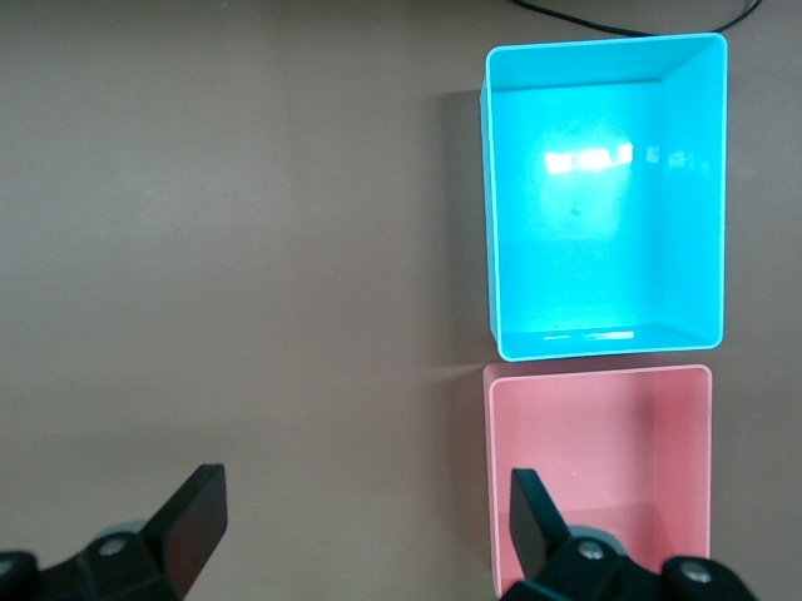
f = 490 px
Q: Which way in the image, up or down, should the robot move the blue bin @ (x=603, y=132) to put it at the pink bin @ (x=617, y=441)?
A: down
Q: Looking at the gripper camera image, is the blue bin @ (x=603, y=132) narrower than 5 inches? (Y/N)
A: N
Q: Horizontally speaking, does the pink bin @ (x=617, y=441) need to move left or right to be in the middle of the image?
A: left
